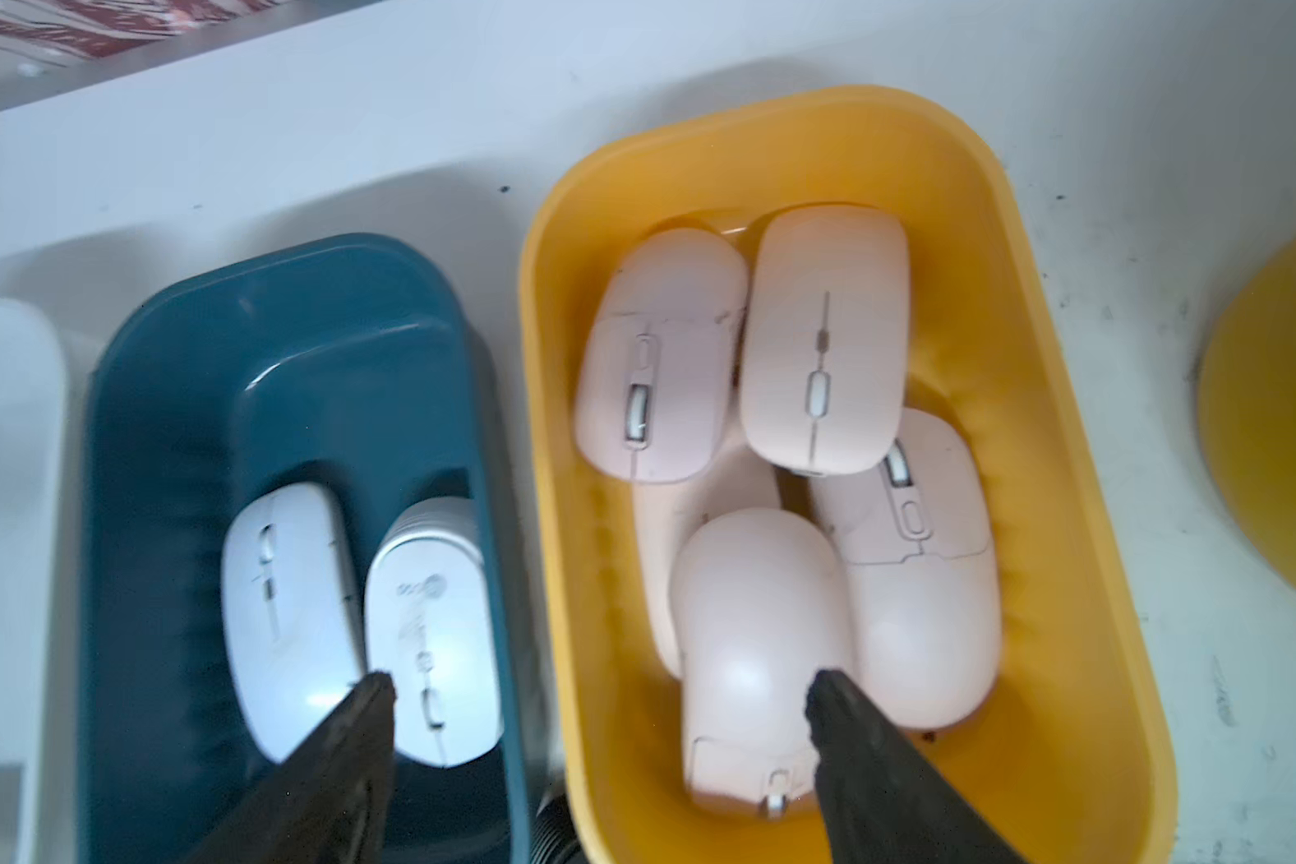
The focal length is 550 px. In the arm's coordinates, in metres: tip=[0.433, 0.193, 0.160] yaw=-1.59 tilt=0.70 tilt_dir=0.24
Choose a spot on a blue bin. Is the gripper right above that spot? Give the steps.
Blue bin: pixel (179, 427)
Spot straight below the gripper: (666, 608)
Error right in the image: about -0.222 m
Error up in the image: about 0.063 m
Image right, in the arm's axes = (cos(yaw), sin(yaw)) = (cos(-1.59), sin(-1.59)) = (-0.019, -1.000)
Image up, in the arm's axes = (-sin(yaw), cos(yaw)) = (1.000, -0.019)
Move = error right * image right + error up * image up = -0.222 * (-0.019, -1.000) + 0.063 * (1.000, -0.019) = (0.067, 0.221) m
Goal = tip + move = (0.433, 0.193) + (0.067, 0.221) = (0.500, 0.414) m
Distance to move = sqrt(0.067^2 + 0.221^2) = 0.231 m
Lined up (within 0.02 m)? 0.231 >= 0.02, so no
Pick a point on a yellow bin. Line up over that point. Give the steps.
Yellow bin: pixel (1057, 495)
Spot straight below the gripper: (666, 608)
Error right in the image: about 0.119 m
Error up in the image: about 0.036 m
Image right, in the arm's axes = (cos(yaw), sin(yaw)) = (cos(-1.59), sin(-1.59)) = (-0.019, -1.000)
Image up, in the arm's axes = (-sin(yaw), cos(yaw)) = (1.000, -0.019)
Move = error right * image right + error up * image up = 0.119 * (-0.019, -1.000) + 0.036 * (1.000, -0.019) = (0.034, -0.120) m
Goal = tip + move = (0.433, 0.193) + (0.034, -0.120) = (0.467, 0.073) m
Distance to move = sqrt(0.034^2 + (-0.120)^2) = 0.125 m
Lined up to begin with (within 0.02 m)? 0.125 >= 0.02, so no
